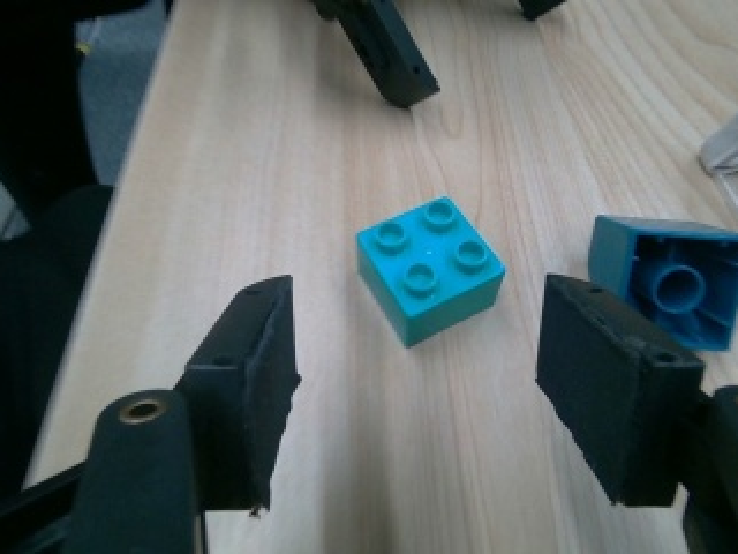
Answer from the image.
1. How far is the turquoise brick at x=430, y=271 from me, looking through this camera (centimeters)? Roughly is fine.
14 cm
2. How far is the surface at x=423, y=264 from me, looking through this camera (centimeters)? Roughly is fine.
14 cm
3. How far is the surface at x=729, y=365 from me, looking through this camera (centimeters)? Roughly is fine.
14 cm
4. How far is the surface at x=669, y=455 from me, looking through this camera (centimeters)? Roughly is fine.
7 cm
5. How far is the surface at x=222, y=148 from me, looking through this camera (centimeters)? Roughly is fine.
19 cm
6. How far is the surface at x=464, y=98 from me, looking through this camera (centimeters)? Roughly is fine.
21 cm
